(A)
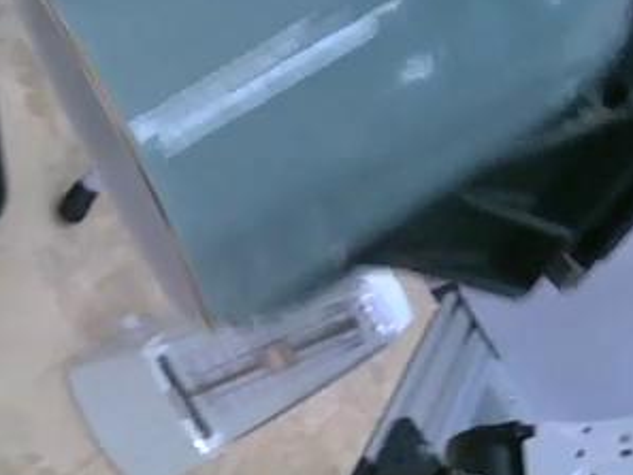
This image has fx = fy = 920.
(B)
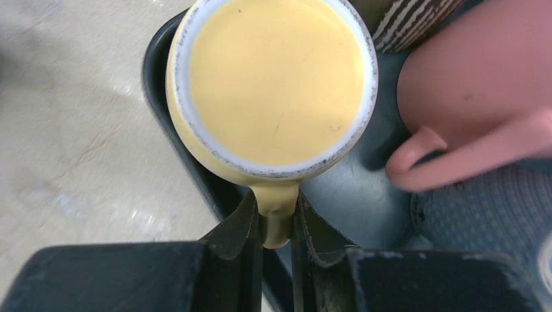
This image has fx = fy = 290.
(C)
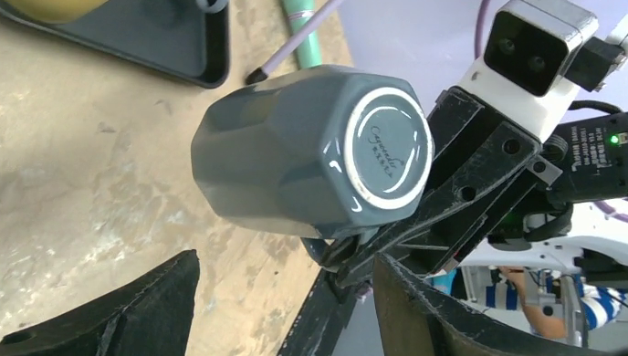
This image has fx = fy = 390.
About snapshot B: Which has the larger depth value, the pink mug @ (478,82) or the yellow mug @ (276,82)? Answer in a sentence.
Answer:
Of the pink mug @ (478,82) and the yellow mug @ (276,82), the camera is farther from the pink mug.
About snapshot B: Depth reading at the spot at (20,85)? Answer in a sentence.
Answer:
Looking through the camera, the spot at (20,85) is about 19.6 cm away.
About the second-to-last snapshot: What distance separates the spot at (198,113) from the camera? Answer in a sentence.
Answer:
The range from the camera to the spot at (198,113) is 7.4 cm.
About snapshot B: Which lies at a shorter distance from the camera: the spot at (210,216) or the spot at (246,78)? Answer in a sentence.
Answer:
Checking the spot at (210,216) against the spot at (246,78), the one with less depth is the spot at (246,78).
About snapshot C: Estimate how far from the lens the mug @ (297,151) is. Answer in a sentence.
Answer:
The camera sees the mug @ (297,151) at a depth of 13.9 cm.
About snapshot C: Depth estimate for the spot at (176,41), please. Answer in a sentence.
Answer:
The image puts the spot at (176,41) at a depth of 40.1 cm.
